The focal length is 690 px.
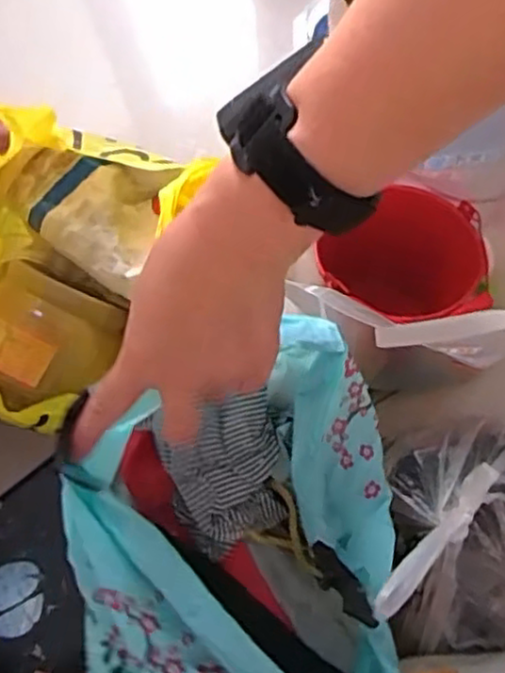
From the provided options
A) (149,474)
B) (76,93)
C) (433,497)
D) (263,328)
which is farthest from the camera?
(76,93)

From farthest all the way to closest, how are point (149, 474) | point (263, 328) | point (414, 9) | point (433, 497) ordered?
point (433, 497), point (149, 474), point (263, 328), point (414, 9)

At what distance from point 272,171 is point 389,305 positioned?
354 millimetres

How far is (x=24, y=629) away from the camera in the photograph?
26.02 inches

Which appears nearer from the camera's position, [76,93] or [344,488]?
[344,488]

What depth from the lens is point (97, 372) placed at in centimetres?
54.5

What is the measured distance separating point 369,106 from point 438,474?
0.347m

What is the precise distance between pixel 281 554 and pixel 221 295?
8.86 inches

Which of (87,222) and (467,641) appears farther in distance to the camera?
(467,641)

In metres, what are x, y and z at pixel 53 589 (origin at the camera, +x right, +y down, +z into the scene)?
(-0.185, 0.236, 0.667)

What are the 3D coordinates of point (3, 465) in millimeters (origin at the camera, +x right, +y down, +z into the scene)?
(-239, 123, 685)

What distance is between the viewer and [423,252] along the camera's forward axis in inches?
23.85

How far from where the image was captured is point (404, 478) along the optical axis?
0.537 m

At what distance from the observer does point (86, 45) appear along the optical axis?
2.572 meters

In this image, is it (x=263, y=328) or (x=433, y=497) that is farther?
(x=433, y=497)

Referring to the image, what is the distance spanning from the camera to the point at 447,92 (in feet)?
0.784

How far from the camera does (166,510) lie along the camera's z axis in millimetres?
456

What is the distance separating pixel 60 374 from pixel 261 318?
0.230 meters

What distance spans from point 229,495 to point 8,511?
32.5cm

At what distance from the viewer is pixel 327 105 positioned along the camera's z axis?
261mm

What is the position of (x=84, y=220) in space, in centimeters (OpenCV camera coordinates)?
(-12.7, -8.9, 52.9)

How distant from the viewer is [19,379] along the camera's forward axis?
1.687ft

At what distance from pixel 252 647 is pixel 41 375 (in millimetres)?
246
